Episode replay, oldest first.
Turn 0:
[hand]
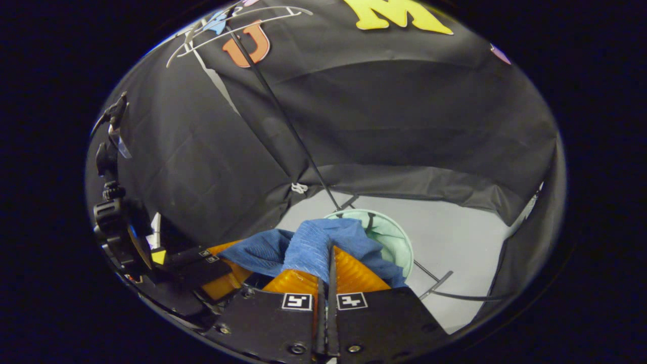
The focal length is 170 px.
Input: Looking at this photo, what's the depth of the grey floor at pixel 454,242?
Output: about 59.2 centimetres
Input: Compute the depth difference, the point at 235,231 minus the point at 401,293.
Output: about 102.6 centimetres
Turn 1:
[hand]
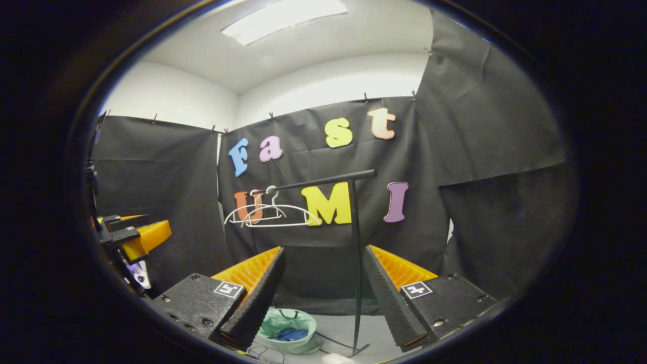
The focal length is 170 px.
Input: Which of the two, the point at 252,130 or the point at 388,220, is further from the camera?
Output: the point at 252,130
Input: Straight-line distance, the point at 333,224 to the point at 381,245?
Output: about 36.2 centimetres
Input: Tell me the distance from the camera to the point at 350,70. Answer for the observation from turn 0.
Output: about 39.9 centimetres
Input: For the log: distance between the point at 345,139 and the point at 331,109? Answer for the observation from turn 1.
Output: about 32.3 centimetres
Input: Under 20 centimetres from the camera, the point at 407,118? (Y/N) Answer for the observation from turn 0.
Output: N
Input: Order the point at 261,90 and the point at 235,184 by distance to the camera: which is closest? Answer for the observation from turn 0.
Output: the point at 261,90
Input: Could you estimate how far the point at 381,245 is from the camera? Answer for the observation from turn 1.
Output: about 96.1 centimetres
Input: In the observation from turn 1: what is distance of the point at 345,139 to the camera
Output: about 107.7 centimetres
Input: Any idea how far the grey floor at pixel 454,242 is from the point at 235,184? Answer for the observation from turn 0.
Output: about 137.0 centimetres
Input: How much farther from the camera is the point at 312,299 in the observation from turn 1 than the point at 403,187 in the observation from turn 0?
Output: 17.9 centimetres
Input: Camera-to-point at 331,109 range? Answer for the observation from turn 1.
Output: about 112.1 centimetres
